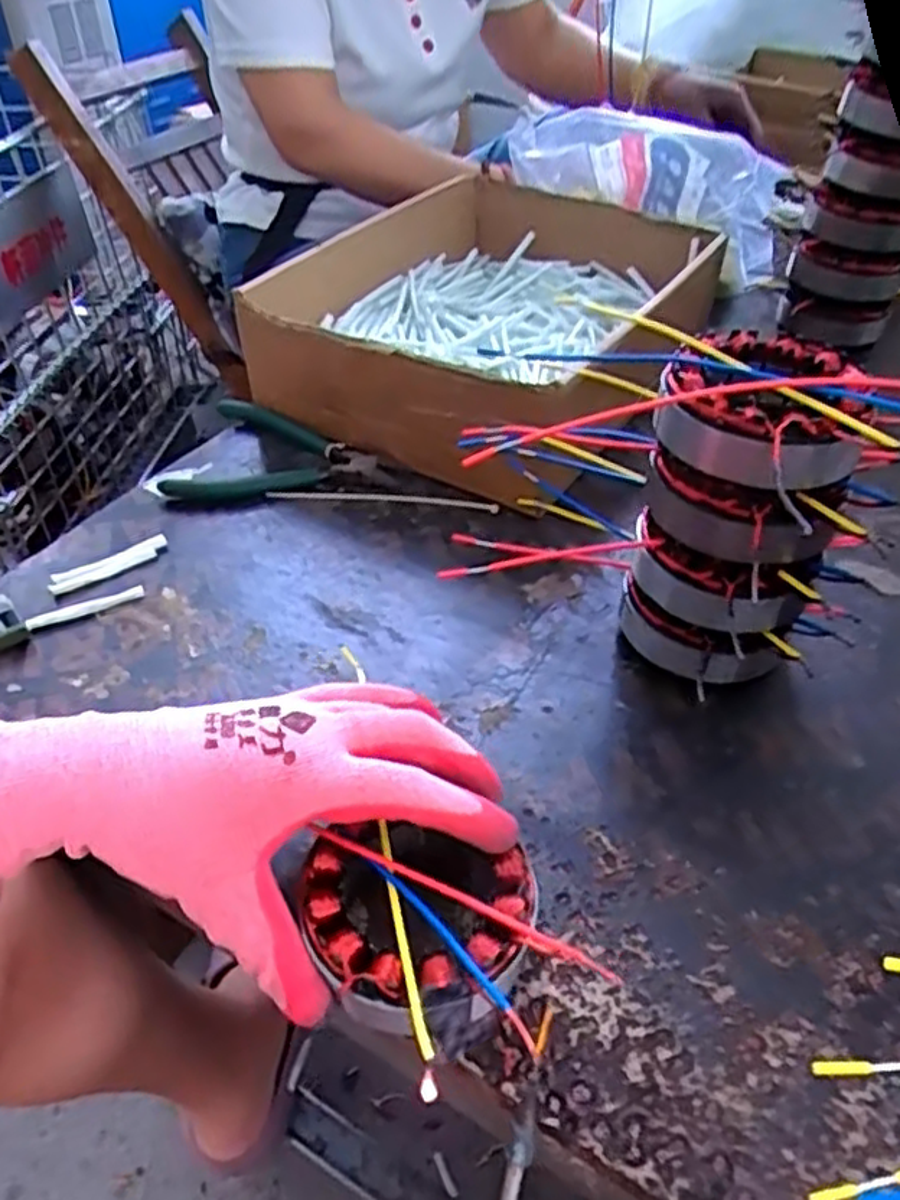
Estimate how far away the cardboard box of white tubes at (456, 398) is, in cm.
62.3
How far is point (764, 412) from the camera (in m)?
0.341
